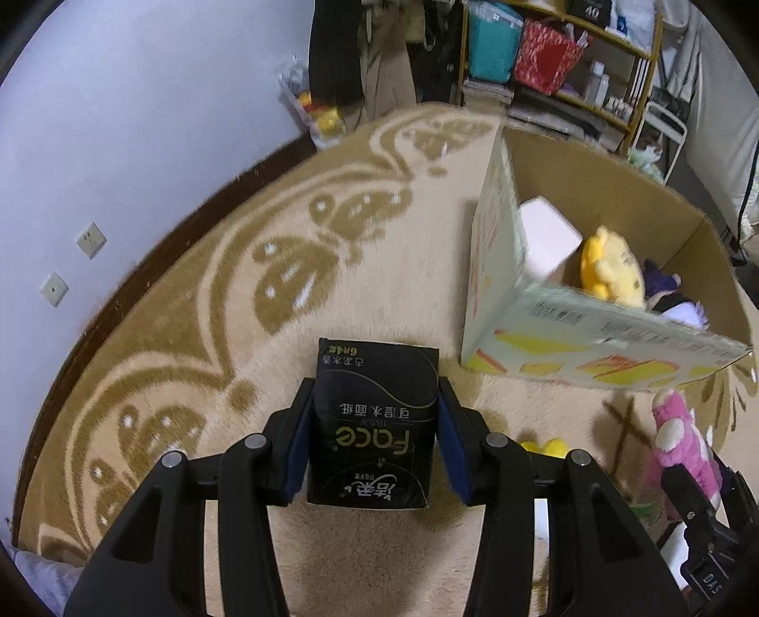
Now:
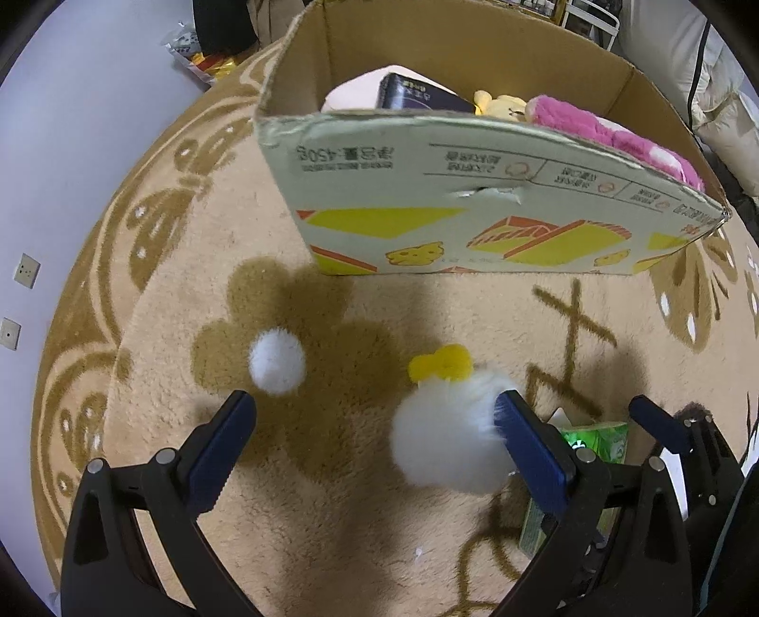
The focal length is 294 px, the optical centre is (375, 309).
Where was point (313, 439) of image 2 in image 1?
[434, 497]
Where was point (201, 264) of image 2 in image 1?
[349, 328]
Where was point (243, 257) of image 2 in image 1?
[392, 335]
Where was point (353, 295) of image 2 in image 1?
[482, 388]
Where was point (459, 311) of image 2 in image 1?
[553, 412]
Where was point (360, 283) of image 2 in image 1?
[488, 380]
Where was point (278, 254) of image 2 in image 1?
[427, 342]
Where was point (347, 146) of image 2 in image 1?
[564, 310]
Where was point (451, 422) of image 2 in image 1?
hidden
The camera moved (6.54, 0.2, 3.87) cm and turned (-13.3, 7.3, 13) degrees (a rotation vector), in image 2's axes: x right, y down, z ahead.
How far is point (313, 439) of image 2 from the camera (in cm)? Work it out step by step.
Same point in image 1: (434, 497)
Lens distortion: too large to triangulate
Estimated depth ≈ 13.3 cm
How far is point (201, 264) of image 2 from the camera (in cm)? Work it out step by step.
Same point in image 1: (349, 328)
Lens distortion: too large to triangulate
Estimated depth ≈ 16.2 cm
